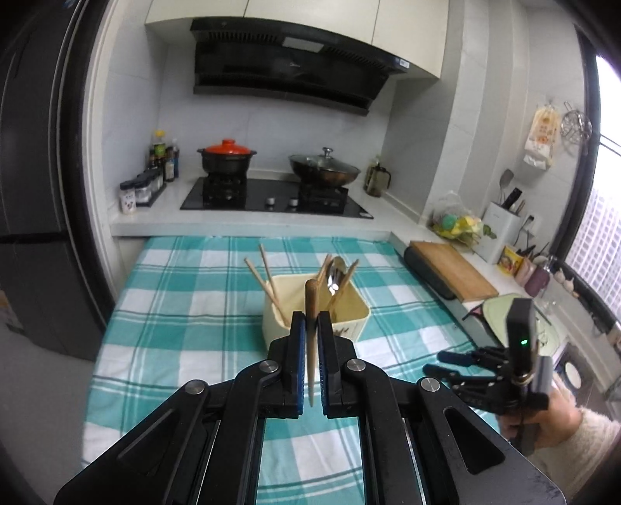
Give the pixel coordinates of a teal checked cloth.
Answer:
(186, 310)

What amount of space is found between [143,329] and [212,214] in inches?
17.96

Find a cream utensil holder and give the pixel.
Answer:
(354, 314)

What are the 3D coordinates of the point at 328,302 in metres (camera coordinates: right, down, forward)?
(0.038, 0.085, 0.444)

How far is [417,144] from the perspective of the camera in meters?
0.98

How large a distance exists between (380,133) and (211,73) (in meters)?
0.96

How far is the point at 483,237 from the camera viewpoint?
844 millimetres

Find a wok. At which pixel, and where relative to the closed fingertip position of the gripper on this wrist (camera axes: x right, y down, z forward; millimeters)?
(323, 169), offset (58, -364, 733)

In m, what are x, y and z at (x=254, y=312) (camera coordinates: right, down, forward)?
(-0.115, 0.118, 0.494)

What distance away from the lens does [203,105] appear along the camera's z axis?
91.4 cm

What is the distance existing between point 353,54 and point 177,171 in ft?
3.21

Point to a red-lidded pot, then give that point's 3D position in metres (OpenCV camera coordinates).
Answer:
(227, 155), at (-0.298, -0.374, 0.792)

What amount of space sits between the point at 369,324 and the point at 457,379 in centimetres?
32.8

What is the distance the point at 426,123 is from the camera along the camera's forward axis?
89.7cm

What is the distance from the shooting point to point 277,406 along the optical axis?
0.06m

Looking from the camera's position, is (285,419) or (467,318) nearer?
(285,419)

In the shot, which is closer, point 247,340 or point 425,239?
point 247,340

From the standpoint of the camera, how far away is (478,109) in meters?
0.74

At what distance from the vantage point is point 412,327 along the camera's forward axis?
528mm

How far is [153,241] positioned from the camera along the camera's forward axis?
0.63 metres

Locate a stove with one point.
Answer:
(271, 196)

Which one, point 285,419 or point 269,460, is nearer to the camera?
point 269,460
